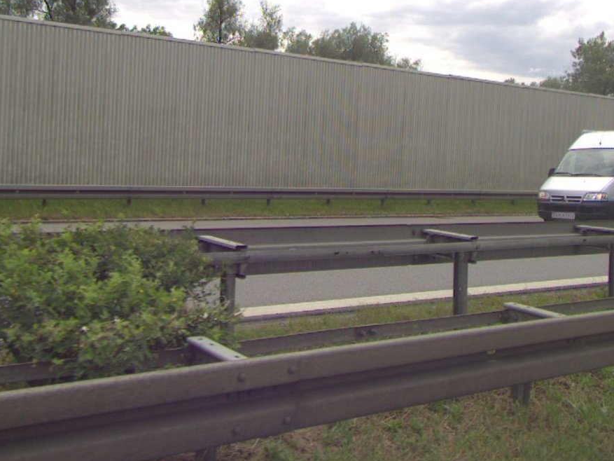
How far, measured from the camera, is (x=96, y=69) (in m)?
16.7

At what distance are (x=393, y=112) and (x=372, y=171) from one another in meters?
2.03

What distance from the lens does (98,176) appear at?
674 inches

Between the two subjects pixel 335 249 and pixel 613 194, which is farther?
pixel 613 194

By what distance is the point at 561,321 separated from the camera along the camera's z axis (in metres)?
3.59

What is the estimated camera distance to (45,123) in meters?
16.1

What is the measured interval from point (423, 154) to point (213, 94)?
27.2 ft

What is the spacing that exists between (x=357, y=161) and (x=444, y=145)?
386 centimetres

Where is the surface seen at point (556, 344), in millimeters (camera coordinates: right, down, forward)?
(1269, 550, 3741)

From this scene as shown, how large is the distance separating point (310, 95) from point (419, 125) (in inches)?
185

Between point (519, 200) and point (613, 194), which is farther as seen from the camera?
point (519, 200)

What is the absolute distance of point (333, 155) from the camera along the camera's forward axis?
21.6 meters

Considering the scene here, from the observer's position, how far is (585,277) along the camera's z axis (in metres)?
8.14

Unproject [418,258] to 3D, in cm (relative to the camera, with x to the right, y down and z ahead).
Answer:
(88, 20, 568)

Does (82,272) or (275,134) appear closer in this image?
(82,272)

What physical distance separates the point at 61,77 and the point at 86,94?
2.41 ft

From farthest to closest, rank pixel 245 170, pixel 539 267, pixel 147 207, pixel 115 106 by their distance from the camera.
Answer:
1. pixel 245 170
2. pixel 115 106
3. pixel 147 207
4. pixel 539 267

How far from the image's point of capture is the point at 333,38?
194ft

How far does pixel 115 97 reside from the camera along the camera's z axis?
17.1 m

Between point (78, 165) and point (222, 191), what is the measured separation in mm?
3684

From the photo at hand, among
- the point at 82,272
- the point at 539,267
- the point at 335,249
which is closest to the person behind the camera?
the point at 82,272

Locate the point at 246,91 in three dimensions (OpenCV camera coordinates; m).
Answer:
(-1.72, -3.81, 19.40)

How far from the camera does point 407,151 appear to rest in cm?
2345
